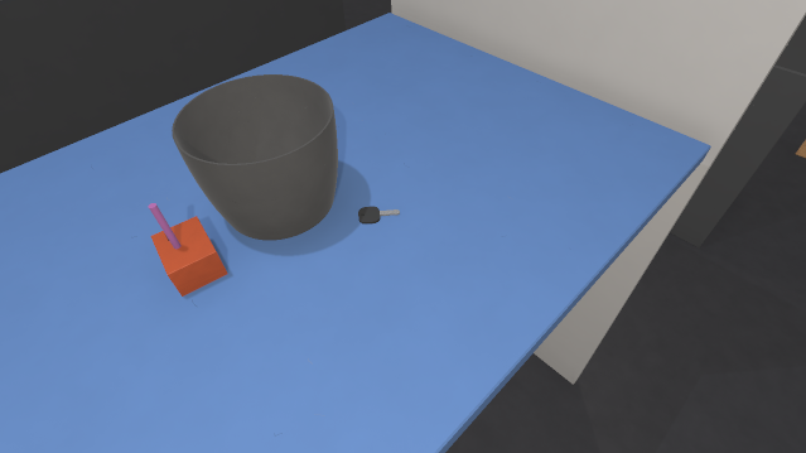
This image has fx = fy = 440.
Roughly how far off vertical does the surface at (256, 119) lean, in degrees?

approximately 6 deg

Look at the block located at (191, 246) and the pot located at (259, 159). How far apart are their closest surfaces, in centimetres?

approximately 2.1 centimeters

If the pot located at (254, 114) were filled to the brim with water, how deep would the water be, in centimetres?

approximately 12.5 centimeters

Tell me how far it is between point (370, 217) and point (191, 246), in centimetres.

approximately 20.0 centimeters

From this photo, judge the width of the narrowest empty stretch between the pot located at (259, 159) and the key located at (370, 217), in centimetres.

approximately 3.5 centimeters

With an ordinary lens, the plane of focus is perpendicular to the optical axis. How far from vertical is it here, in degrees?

approximately 48 deg

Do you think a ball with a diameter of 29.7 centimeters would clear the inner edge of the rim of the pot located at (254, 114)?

nope

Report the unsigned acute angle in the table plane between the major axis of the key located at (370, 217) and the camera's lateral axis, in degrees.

approximately 6 deg

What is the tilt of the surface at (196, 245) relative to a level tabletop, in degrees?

approximately 0 deg

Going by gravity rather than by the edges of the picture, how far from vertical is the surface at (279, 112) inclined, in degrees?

approximately 5 deg

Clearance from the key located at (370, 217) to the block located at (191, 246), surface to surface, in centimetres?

approximately 16.0 centimeters

